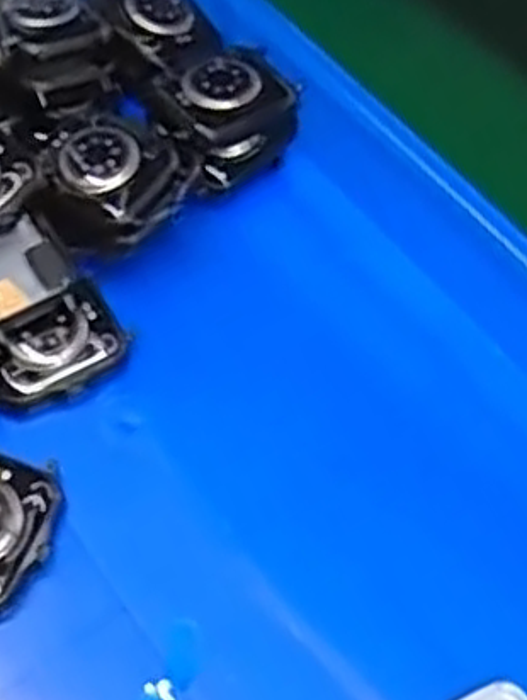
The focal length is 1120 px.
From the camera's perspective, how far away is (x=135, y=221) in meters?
0.333

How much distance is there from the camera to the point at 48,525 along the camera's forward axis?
298 millimetres

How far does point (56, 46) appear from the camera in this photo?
0.359 meters

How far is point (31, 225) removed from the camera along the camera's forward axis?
0.335 metres

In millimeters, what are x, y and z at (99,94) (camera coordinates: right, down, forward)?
(-54, -85, 367)

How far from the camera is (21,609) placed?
0.973 feet

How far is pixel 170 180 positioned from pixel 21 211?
0.151 feet

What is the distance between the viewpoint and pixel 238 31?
15.02 inches

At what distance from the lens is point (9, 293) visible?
1.095 ft

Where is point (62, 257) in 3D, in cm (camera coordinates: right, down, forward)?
(-6.2, -2.9, 34.2)

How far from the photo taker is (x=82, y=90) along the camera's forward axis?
36.4 centimetres

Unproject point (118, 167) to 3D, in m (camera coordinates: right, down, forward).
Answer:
(-0.044, -0.055, 0.337)

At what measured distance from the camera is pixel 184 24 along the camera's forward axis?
0.385m
